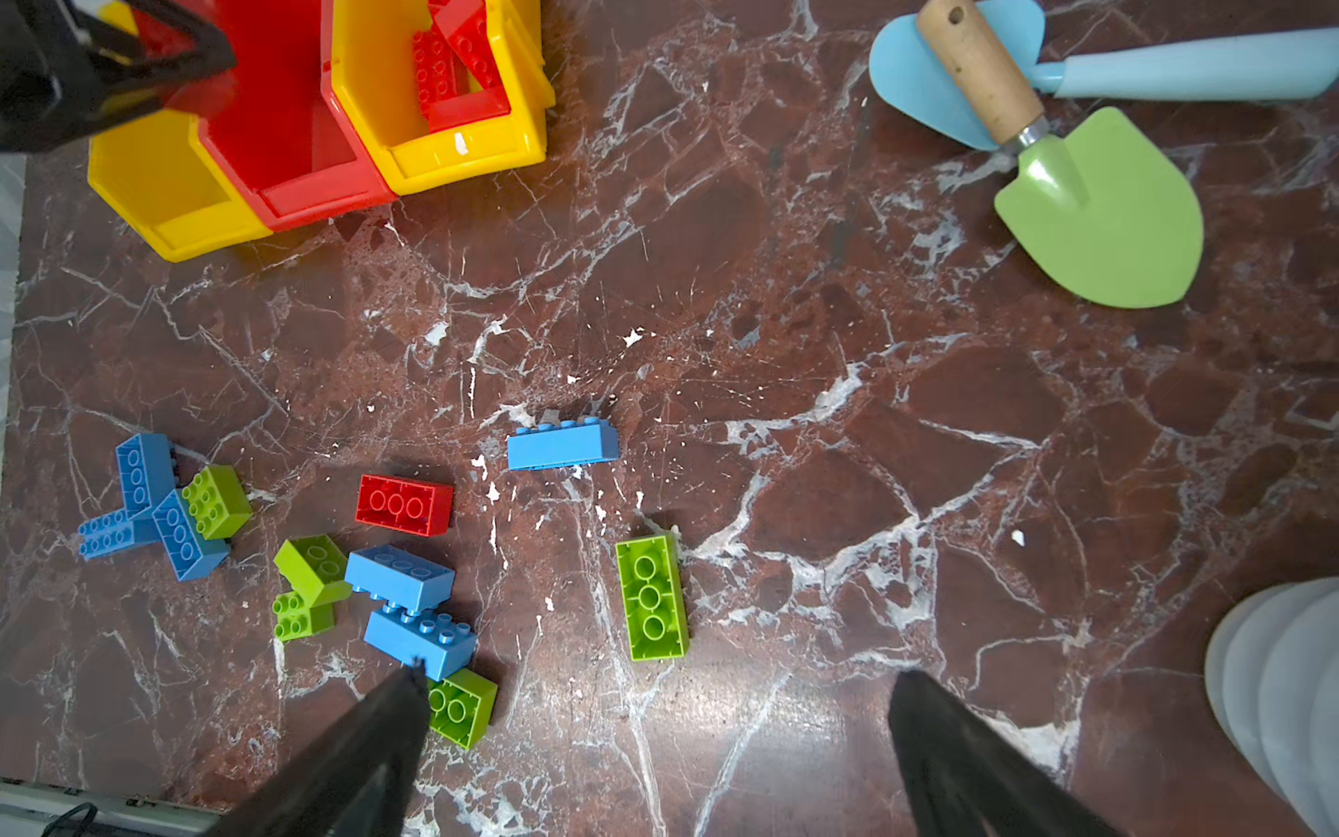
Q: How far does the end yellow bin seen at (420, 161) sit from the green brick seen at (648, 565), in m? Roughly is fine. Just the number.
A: 0.30
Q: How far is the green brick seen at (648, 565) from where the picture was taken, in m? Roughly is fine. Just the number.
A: 0.29
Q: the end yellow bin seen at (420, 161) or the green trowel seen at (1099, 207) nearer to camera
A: green trowel
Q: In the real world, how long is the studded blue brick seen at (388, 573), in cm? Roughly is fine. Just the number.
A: 7
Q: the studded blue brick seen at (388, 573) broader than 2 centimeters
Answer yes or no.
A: yes
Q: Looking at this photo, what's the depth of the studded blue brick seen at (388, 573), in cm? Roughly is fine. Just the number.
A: 32
